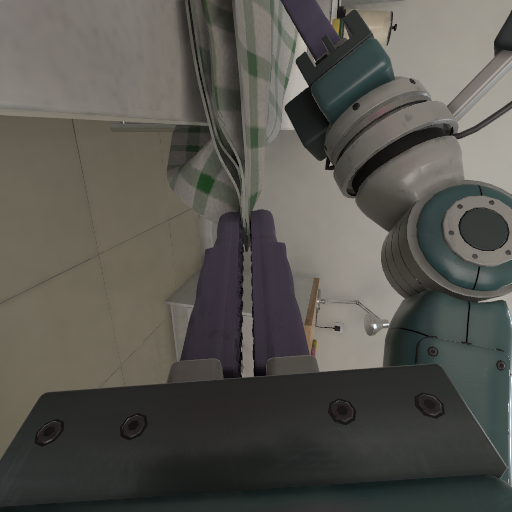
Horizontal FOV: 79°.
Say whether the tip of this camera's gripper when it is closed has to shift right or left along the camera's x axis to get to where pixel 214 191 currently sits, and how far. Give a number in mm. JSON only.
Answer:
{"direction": "left", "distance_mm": 19}

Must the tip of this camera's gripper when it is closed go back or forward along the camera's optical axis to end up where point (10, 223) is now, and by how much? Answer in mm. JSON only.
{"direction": "forward", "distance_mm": 808}

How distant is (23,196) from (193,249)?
131.0cm

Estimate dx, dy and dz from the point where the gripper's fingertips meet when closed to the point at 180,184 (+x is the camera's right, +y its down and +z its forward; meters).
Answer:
(-0.043, -0.029, 0.030)

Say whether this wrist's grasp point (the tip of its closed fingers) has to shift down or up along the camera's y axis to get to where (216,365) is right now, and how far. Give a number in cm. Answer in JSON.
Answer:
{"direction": "down", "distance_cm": 4.3}

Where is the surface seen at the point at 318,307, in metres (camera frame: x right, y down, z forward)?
(0.427, 0.352, 2.132)

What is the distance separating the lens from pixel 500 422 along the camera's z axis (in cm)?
12.7

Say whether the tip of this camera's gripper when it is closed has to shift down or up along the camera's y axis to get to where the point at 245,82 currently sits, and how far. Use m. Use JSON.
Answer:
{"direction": "up", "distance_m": 0.065}

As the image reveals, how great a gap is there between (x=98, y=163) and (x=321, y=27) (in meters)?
1.331

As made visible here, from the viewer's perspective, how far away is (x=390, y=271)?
7.08 inches

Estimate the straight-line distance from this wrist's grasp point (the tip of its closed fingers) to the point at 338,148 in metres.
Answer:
0.072

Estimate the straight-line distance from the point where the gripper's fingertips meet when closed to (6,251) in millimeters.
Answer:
1115

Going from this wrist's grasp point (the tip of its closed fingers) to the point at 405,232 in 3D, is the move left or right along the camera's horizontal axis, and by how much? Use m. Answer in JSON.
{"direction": "right", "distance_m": 0.077}

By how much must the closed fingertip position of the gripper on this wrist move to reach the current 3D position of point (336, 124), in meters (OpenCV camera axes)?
(0.051, -0.058, 0.010)

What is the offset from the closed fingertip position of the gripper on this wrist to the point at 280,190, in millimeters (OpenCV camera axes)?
(169, -423, 1929)

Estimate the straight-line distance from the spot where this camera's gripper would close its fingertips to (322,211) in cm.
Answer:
197.9

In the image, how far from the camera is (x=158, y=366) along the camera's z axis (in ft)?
6.379

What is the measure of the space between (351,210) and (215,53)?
2.004 meters

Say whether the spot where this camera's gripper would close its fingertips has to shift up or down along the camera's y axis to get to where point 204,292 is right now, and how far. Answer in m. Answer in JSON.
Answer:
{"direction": "down", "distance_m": 0.029}

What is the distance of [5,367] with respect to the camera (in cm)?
100.3
